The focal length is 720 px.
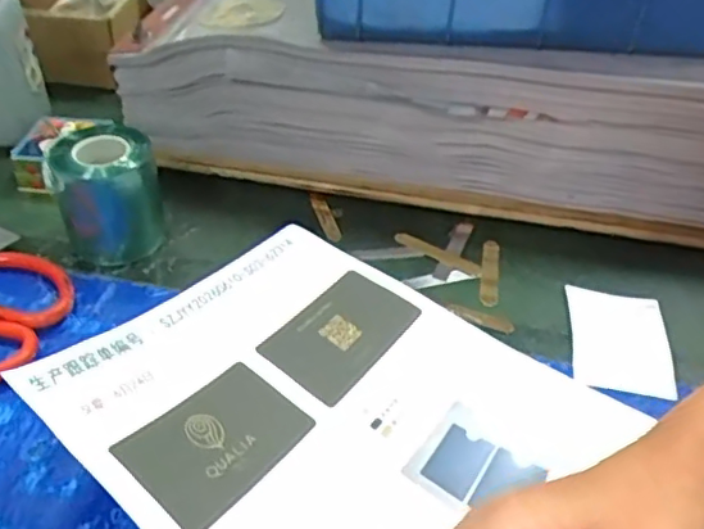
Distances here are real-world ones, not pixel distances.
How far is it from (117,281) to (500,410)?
0.229 m

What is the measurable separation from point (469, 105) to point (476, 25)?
1.88 inches

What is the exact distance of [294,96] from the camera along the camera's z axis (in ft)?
1.512

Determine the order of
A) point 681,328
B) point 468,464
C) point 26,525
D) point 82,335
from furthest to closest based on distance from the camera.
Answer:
point 681,328, point 82,335, point 468,464, point 26,525

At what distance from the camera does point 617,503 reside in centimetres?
25.1

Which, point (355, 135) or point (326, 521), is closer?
point (326, 521)

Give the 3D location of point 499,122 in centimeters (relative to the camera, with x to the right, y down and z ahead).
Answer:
(9.0, -8.7, 44.8)

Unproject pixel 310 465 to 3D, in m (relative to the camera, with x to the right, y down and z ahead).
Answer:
(-0.019, 0.091, 0.325)

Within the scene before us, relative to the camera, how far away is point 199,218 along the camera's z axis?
1.551 ft

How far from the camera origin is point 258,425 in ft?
1.089

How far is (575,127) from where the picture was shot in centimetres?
44.6

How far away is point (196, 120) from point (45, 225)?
0.121m

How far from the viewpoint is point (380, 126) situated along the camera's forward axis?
18.24 inches

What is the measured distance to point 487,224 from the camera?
1.598 feet

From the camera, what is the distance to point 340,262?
0.431 m

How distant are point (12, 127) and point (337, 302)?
27.9cm

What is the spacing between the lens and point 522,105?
0.442 metres

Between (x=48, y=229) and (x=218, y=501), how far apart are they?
24.5cm

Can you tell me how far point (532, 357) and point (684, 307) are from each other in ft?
0.351

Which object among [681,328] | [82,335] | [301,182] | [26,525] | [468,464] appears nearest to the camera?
[26,525]

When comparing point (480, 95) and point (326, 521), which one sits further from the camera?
point (480, 95)

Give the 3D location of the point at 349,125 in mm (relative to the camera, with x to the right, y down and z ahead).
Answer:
(-2, -90, 466)

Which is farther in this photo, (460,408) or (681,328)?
(681,328)
